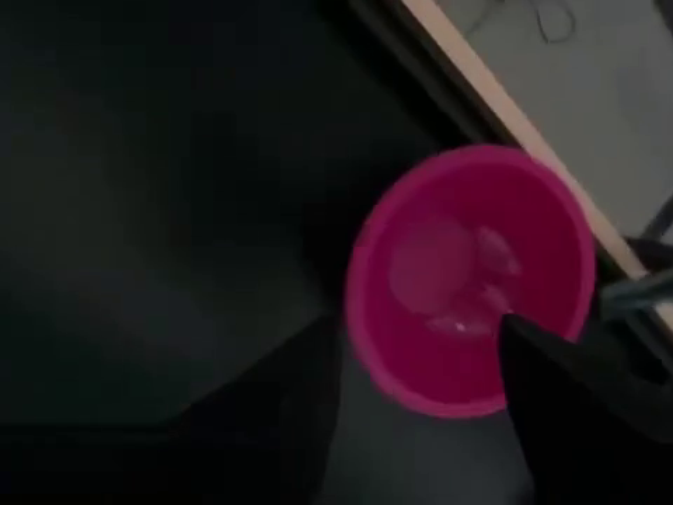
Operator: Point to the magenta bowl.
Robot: [461, 267]
